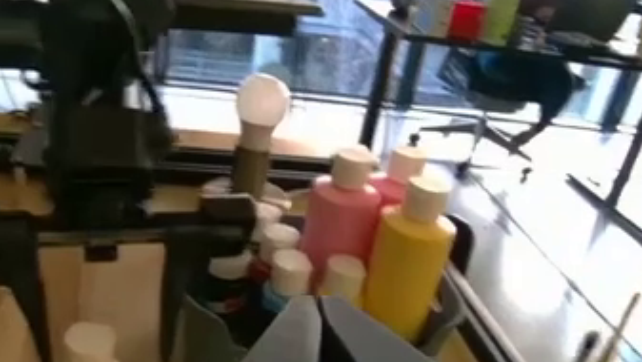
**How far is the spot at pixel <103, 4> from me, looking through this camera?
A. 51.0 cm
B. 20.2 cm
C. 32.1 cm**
C.

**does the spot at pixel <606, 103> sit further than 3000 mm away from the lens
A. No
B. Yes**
B.

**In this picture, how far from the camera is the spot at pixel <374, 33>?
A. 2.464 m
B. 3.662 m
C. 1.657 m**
B.

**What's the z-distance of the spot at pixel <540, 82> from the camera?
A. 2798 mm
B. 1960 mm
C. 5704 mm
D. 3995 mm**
A.

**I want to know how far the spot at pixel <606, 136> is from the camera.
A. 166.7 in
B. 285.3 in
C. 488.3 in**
A.

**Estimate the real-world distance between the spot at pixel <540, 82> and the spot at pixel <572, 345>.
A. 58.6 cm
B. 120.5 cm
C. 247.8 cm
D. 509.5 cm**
B.

